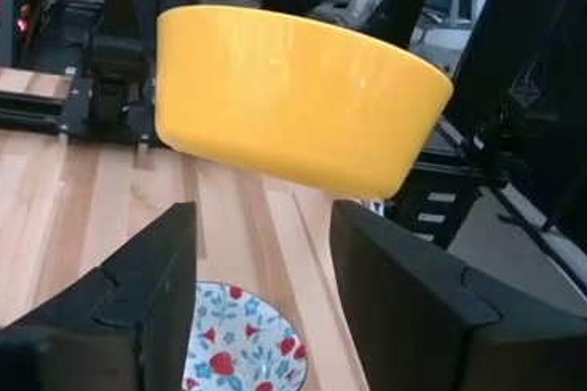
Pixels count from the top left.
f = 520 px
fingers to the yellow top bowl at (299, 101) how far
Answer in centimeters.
4.4 centimeters
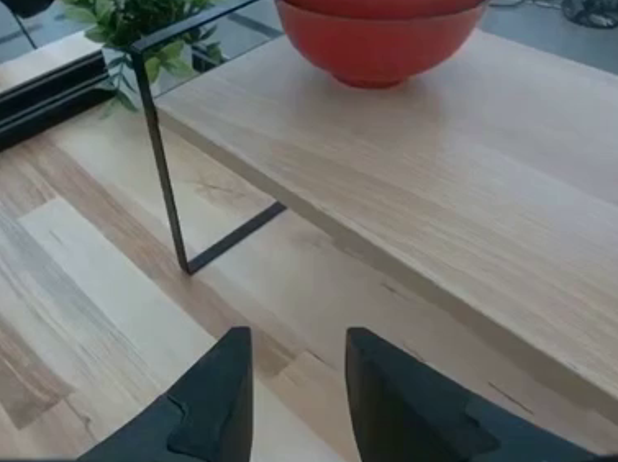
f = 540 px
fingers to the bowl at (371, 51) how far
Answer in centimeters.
19.3 centimeters
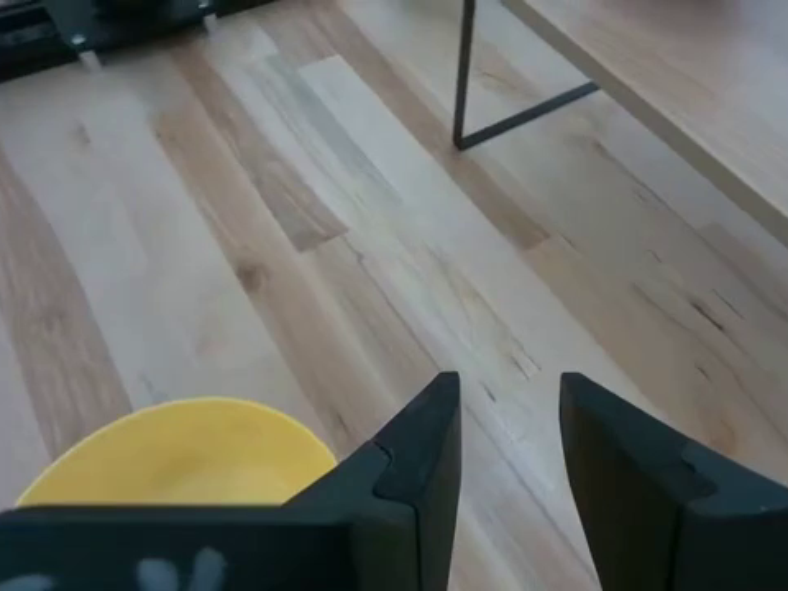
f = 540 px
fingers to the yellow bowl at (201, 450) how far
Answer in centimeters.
16.7 centimeters
